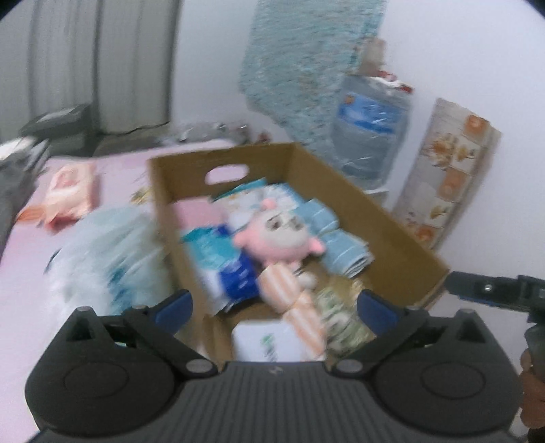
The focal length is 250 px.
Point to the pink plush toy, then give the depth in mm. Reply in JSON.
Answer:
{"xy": [279, 234], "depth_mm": 349}

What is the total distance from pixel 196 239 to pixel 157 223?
0.08 m

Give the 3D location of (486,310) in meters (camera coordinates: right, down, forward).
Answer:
(0.715, 0.264, 0.609)

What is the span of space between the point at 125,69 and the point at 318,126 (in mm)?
1767

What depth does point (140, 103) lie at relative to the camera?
6.145ft

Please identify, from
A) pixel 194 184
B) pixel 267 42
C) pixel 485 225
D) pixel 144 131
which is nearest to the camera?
pixel 194 184

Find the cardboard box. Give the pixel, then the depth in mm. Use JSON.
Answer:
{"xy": [388, 220], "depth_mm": 351}

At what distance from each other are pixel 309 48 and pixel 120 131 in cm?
182.3

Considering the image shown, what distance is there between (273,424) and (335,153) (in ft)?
3.05

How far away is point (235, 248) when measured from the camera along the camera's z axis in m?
0.35

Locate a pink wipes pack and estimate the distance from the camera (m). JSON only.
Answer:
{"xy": [68, 194], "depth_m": 0.361}

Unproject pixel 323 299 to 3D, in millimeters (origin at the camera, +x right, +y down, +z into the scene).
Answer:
(58, 80, 297)

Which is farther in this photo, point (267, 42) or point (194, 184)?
point (267, 42)

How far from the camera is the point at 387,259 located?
0.36m

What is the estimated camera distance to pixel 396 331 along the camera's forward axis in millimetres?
77

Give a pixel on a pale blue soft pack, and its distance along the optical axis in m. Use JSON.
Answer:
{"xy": [109, 252], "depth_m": 0.217}

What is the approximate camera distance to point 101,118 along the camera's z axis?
1768 millimetres

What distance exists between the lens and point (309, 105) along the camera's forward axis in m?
1.30

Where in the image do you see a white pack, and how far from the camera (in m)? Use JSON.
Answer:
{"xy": [268, 340], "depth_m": 0.235}

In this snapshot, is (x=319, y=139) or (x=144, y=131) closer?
(x=319, y=139)

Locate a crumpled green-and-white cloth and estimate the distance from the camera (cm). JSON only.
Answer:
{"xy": [337, 317], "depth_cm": 26.5}

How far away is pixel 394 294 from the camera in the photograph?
1.173ft

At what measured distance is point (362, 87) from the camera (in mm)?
699
